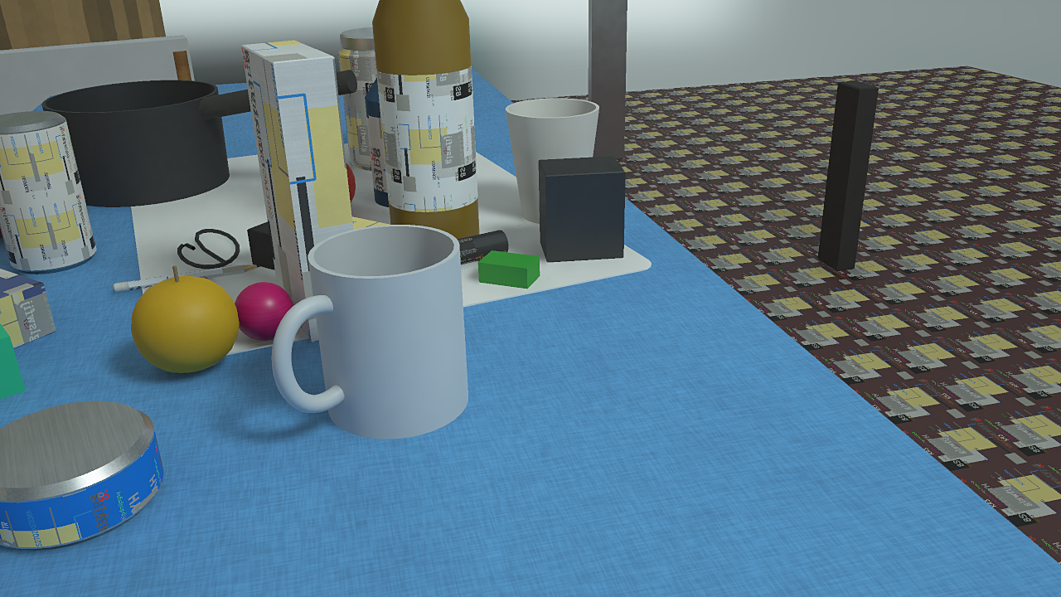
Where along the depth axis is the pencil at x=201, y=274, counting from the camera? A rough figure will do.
71 cm

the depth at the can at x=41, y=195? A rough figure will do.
71 cm

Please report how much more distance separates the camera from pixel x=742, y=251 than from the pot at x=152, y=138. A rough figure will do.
213 cm

